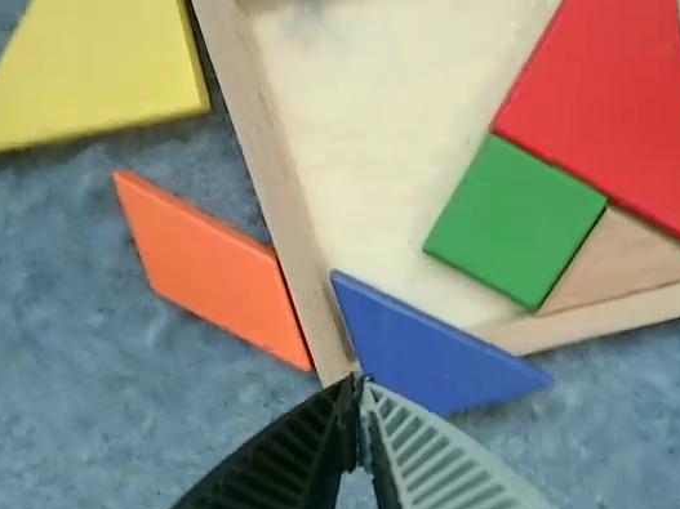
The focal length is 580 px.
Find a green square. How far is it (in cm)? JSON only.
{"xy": [518, 222], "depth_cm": 15.1}
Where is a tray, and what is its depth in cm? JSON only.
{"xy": [275, 179], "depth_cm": 15.2}
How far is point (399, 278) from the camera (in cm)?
16.4
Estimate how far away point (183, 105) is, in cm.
14.8
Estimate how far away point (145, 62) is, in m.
0.146
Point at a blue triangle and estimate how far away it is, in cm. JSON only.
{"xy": [432, 356], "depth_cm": 16.2}
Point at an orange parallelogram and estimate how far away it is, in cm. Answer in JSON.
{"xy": [213, 271], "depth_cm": 15.8}
